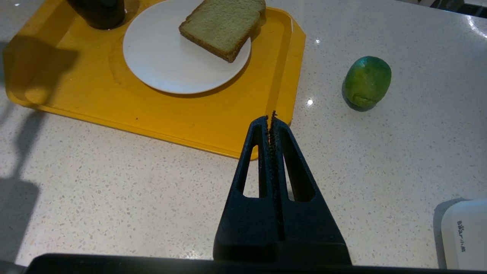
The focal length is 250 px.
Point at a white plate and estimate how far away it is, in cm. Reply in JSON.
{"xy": [160, 64], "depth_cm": 37.3}
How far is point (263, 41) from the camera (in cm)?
43.2
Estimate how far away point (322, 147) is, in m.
0.349
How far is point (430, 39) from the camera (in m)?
0.448
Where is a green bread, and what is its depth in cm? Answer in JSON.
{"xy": [223, 25], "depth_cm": 40.1}
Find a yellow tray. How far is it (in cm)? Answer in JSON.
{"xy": [114, 103], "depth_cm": 36.7}
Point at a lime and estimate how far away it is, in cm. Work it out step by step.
Position in the image: (367, 81)
Edge pixels: (347, 73), (386, 93)
Apparent size = sqrt((386 - 347)^2 + (93 - 73)^2) = 44 px
True size ≈ 6.2 cm
Depth = focal length * true size / apparent size = 250 * 6.2 / 44 = 35.2 cm
